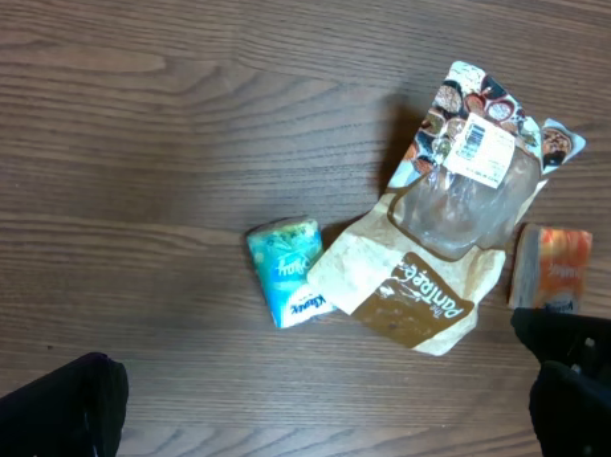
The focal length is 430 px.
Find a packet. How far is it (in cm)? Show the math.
Location: (407, 270)
Edges: (372, 327), (522, 109)
Apparent size = √((522 − 372)² + (327 − 109)²) = 265 px
True size ≈ 18.8 cm
Depth = focal length × true size / apparent size = 430 × 18.8 / 265 = 30.5 cm
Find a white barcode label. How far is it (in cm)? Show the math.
Location: (477, 159)
Edges: (469, 177), (495, 126)
Apparent size = √((495 − 469)² + (177 − 126)²) = 57 px
True size ≈ 3.8 cm
Depth = focal length × true size / apparent size = 430 × 3.8 / 57 = 28.7 cm
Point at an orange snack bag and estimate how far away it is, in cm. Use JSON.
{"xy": [552, 257], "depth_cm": 35.1}
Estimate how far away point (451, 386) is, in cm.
37.9
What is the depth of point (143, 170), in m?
0.315
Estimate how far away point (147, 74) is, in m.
0.309
